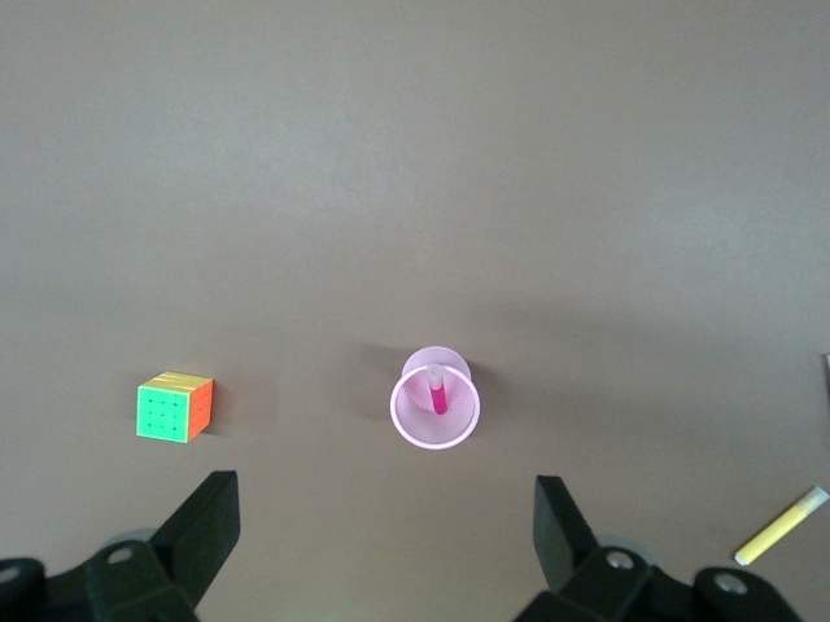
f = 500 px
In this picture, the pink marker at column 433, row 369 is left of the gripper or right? right
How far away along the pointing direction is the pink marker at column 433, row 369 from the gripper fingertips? 13.1 inches in the pointing direction.
